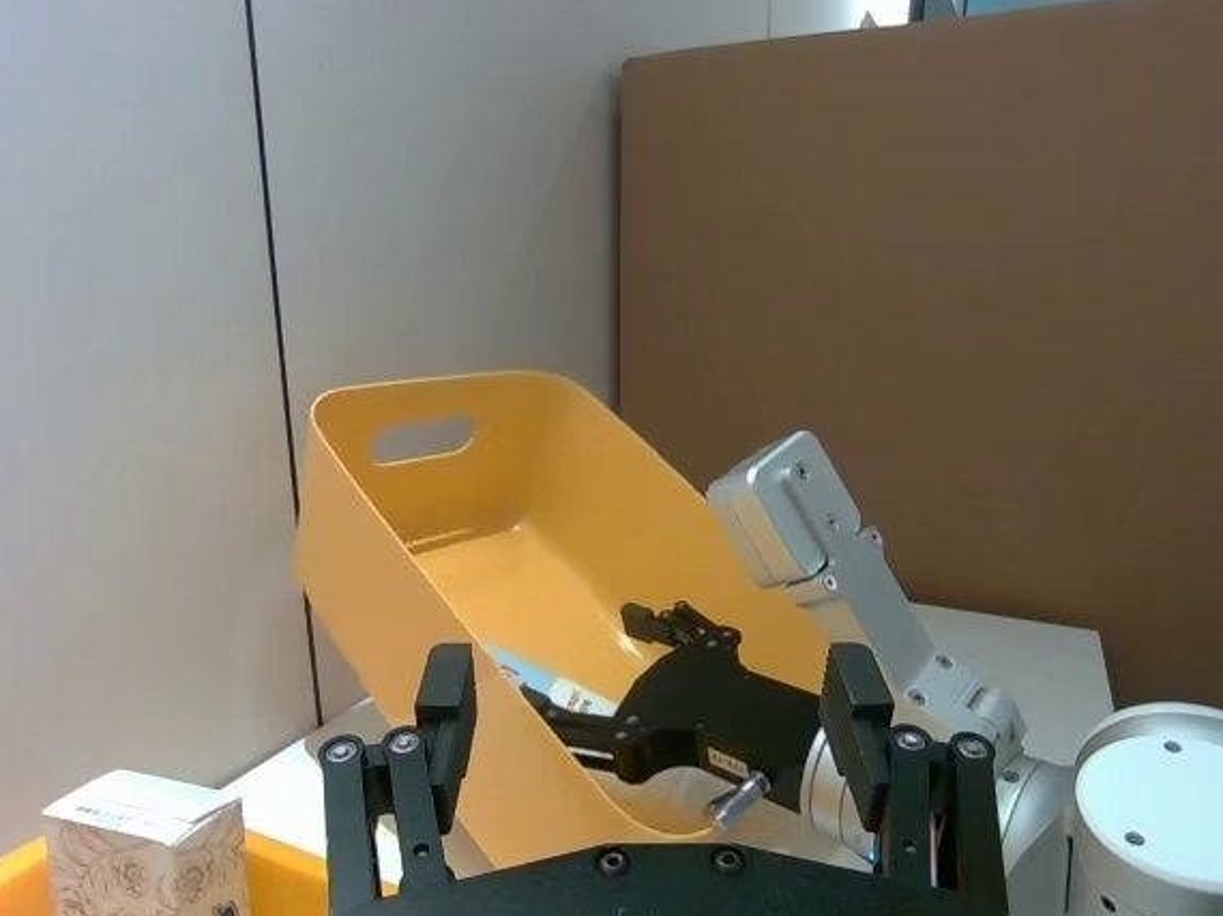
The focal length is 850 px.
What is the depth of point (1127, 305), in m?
0.676
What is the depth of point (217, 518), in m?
0.486
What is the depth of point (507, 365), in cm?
73.4
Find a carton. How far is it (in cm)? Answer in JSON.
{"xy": [142, 863], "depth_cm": 30.5}
